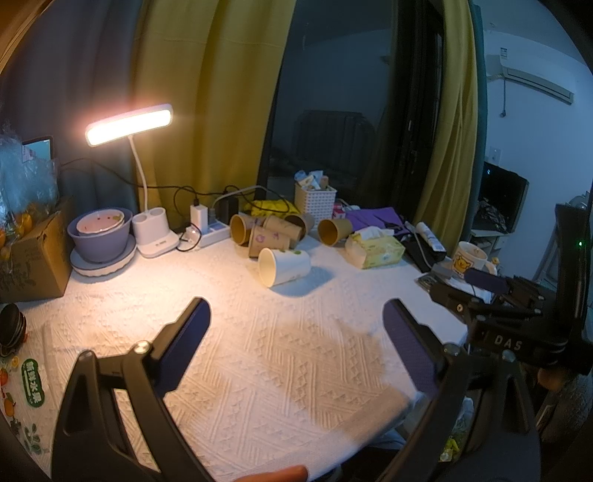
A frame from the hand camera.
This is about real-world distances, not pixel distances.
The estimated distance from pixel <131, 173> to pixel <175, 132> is 13.6 centimeters.
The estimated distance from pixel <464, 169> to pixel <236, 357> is 125.6 centimeters.
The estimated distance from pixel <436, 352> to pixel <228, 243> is 52.1 centimeters.
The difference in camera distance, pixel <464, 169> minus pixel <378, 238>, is 37.5 centimeters.
